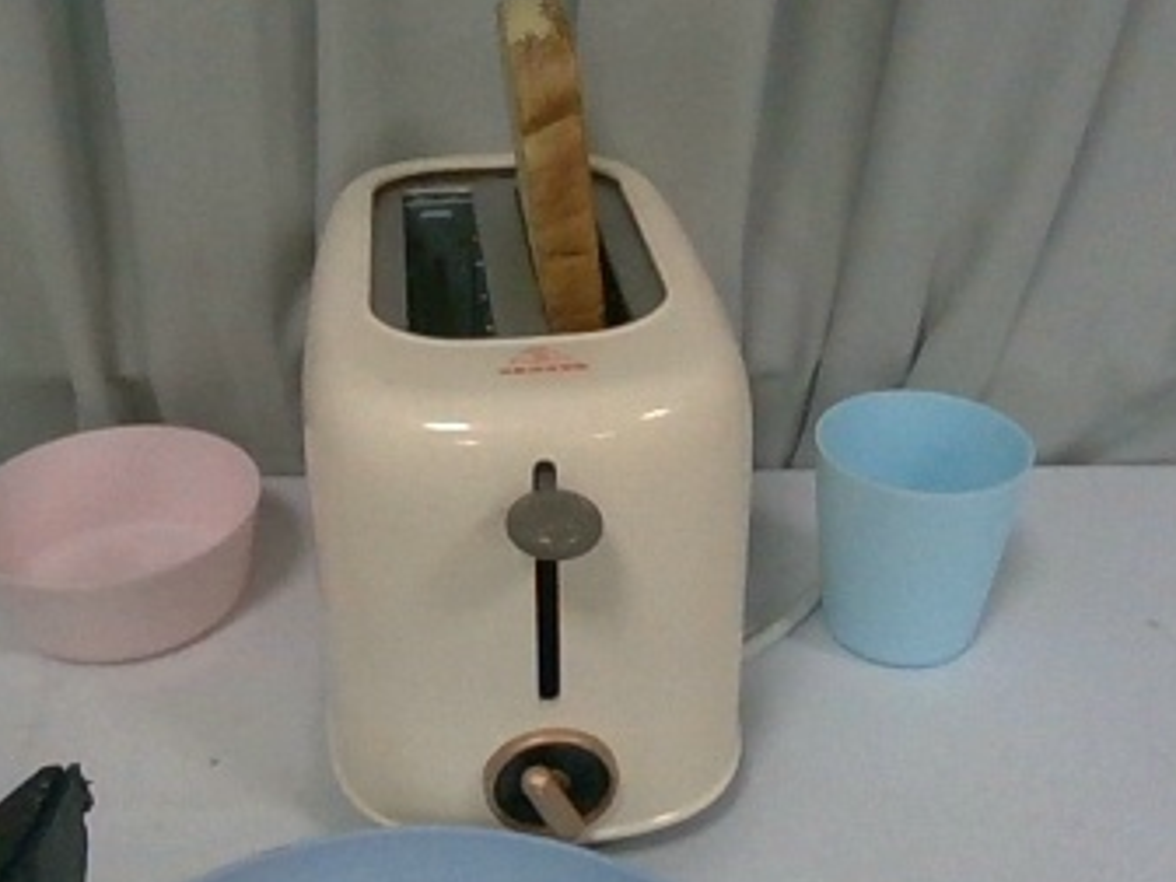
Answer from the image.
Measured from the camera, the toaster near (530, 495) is 14.0 inches away.
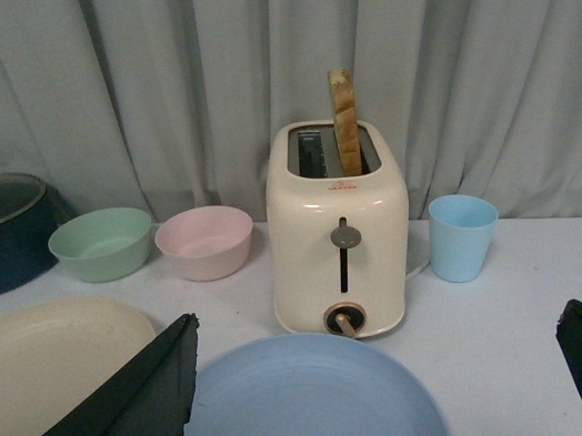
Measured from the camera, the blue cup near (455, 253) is 19.3 inches away.
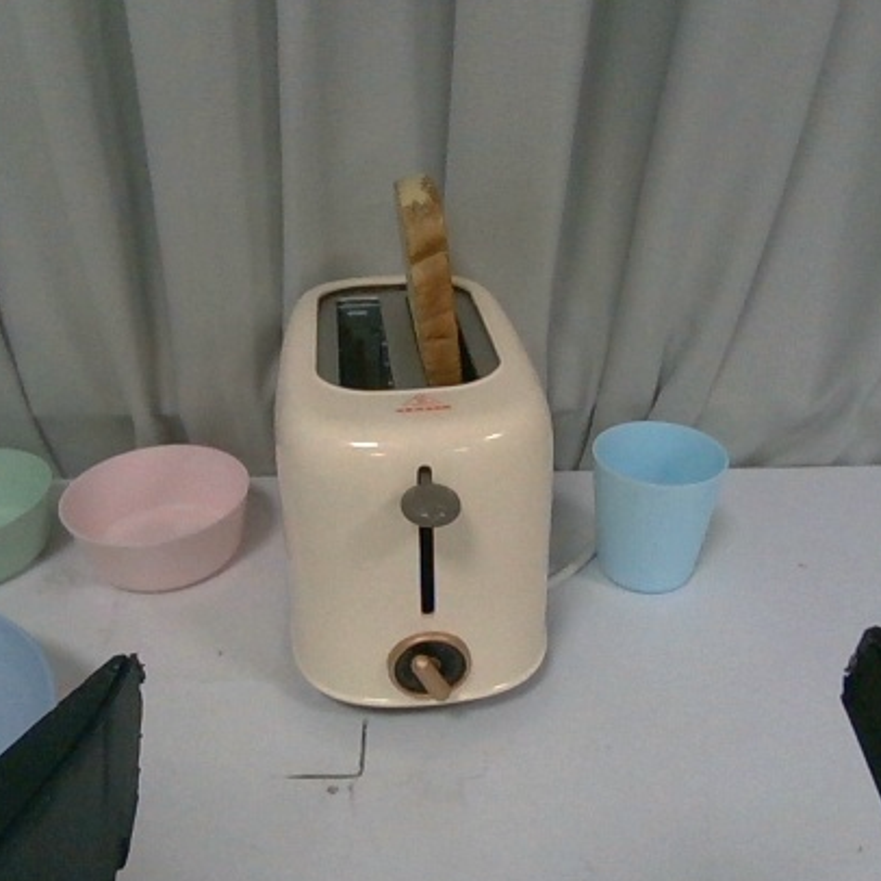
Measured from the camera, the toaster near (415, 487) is 13.9 inches away.
